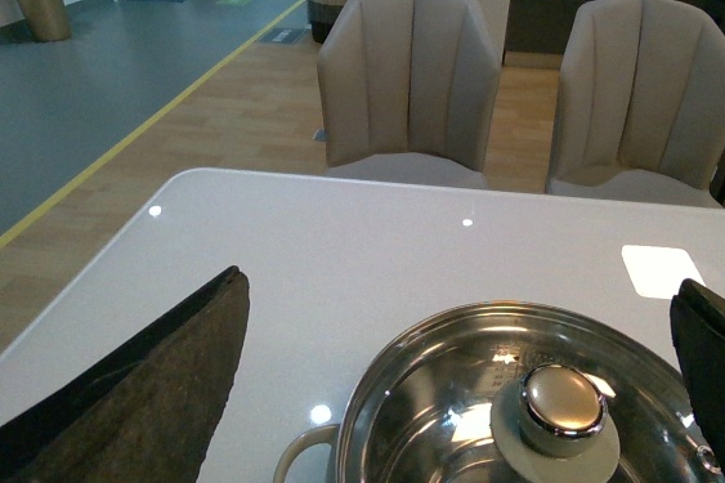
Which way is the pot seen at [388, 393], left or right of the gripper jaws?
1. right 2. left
2
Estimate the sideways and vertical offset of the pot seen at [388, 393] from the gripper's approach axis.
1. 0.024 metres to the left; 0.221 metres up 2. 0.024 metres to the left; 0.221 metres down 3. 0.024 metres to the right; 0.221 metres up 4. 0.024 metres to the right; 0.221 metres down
2
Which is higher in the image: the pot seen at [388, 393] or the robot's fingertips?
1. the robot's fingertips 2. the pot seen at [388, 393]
1
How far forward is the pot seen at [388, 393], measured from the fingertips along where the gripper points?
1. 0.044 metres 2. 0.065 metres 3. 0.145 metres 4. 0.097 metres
3
